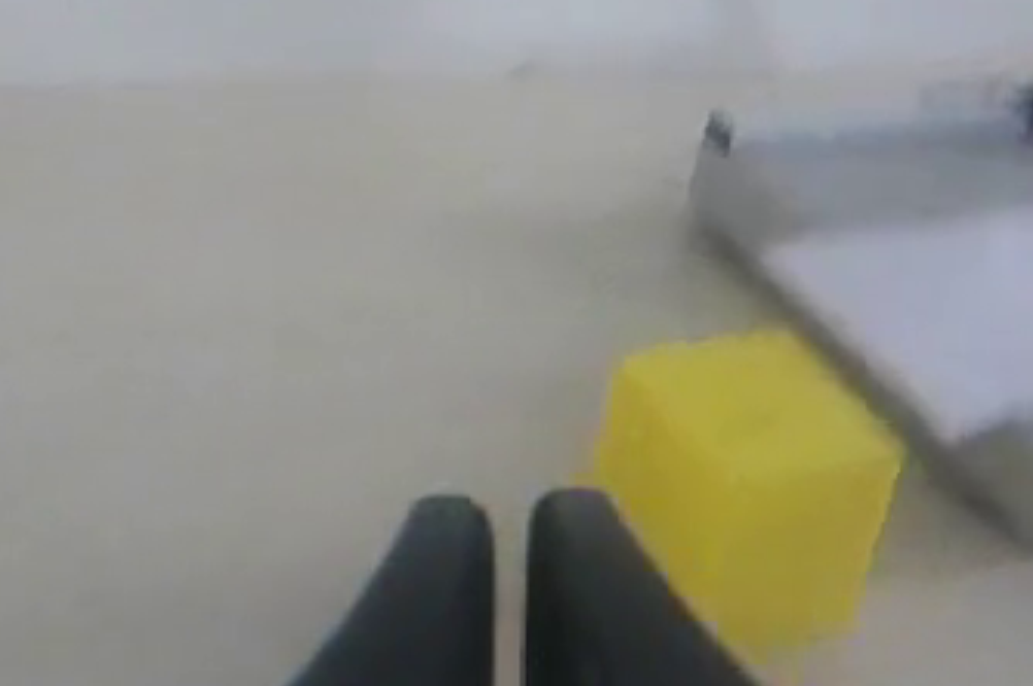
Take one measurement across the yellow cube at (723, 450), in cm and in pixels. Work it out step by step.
Actual span ≈ 9.5 cm
Endpoints: (629, 356), (861, 588)
Span in pixels = √((861 - 629)² + (588 - 356)²) = 328 px
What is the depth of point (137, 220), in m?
0.562
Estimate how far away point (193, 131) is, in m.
0.633
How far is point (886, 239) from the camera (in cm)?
56.7
